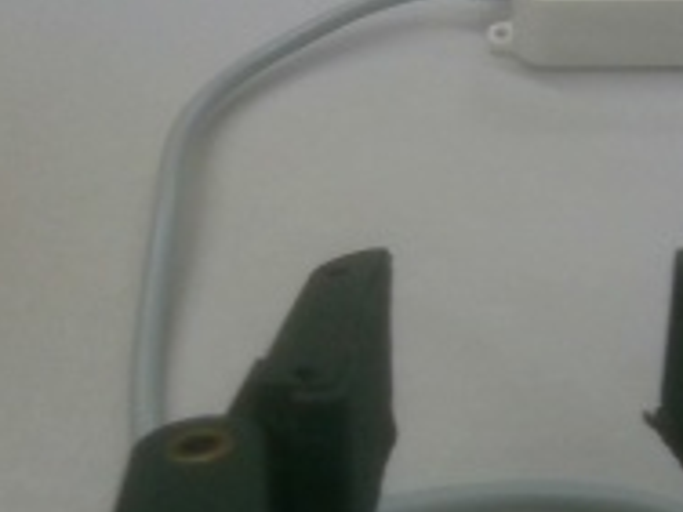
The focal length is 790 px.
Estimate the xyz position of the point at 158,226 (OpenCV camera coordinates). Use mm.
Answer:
(-52, -8, 241)

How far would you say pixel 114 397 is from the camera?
0.207 m

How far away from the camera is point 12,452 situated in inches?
7.92

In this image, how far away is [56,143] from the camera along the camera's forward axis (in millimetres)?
281

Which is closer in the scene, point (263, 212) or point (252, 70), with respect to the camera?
point (263, 212)

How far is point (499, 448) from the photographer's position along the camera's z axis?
0.179 metres

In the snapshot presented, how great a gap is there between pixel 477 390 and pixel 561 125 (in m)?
0.104

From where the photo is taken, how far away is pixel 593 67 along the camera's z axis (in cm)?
26.6

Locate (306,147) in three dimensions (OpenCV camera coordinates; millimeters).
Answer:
(-10, -35, 260)

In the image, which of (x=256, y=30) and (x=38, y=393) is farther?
(x=256, y=30)

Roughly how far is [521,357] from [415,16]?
16.1 centimetres

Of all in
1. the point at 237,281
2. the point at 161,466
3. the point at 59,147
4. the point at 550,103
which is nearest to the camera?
the point at 161,466

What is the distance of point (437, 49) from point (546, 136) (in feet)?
0.204

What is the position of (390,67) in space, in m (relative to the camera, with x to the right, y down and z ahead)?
(0.018, -0.068, 0.283)

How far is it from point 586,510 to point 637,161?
0.116 meters

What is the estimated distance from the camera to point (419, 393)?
193mm

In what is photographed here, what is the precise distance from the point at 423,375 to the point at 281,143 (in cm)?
10.3

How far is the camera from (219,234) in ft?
0.787

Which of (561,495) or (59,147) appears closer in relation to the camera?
(561,495)

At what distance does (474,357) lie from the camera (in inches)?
7.76

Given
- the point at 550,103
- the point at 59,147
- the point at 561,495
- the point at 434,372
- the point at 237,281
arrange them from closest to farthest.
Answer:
1. the point at 561,495
2. the point at 434,372
3. the point at 237,281
4. the point at 550,103
5. the point at 59,147

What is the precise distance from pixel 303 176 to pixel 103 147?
72 millimetres

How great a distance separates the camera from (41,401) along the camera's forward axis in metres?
0.210
